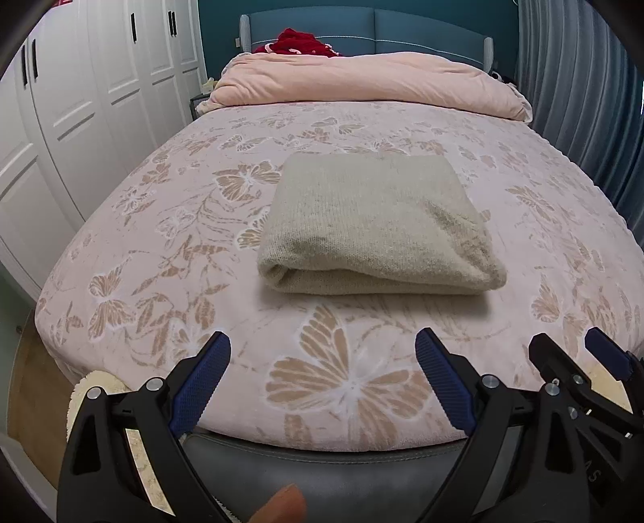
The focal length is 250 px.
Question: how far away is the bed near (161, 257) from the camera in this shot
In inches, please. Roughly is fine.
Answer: 11

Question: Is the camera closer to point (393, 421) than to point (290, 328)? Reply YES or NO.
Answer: YES

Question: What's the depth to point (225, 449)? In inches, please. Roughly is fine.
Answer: 7

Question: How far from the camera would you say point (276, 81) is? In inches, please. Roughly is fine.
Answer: 31

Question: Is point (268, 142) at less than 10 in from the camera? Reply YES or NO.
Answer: NO

